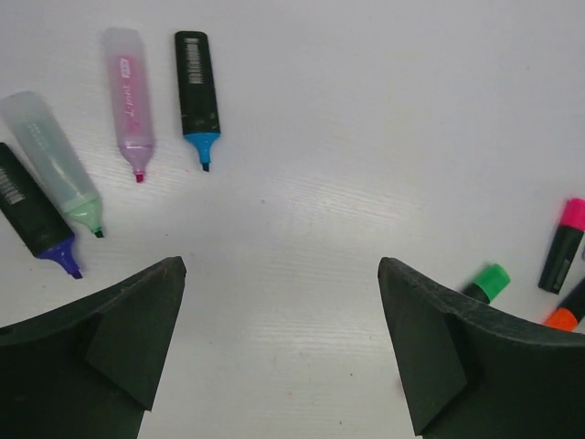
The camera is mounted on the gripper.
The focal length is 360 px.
(1) Of the two, the pink pen near (128, 96) and the orange-capped pen near (567, 317), which one is farther back?
Solution: the orange-capped pen
(2) Along the viewing direction, how far away is the pale green pen near (55, 160)? Roughly is fine.
Solution: 23 cm
(3) Need to know how long the blue-tipped pen near (198, 91) is before moving on. Roughly is fine.
Solution: 10 cm
(4) Figure out whether the green-capped pen near (484, 283) or the blue-tipped pen near (198, 91) is nearer the camera.
Solution: the blue-tipped pen
